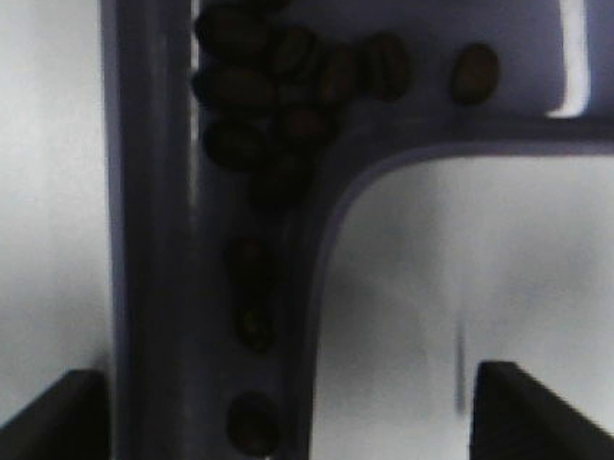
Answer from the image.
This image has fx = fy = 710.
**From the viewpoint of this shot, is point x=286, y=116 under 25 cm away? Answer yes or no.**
yes

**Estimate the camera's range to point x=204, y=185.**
about 12.0 cm

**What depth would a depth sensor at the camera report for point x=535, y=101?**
about 12.8 cm

